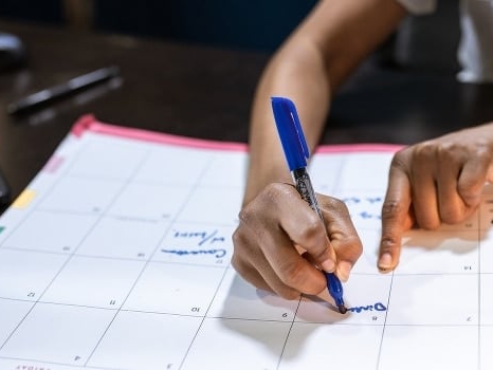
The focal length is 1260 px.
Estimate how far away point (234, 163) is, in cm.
99.4
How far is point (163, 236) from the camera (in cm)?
89.1
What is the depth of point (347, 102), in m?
1.105
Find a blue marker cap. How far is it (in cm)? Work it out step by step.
Location: (290, 132)
Endpoints: (279, 96), (300, 167)
Size in pixels = √((300 - 279)² + (167 - 96)²) = 74 px
True size ≈ 4.7 cm
Depth = focal length · true size / size in pixels = 1260 · 4.7 / 74 = 80.0 cm
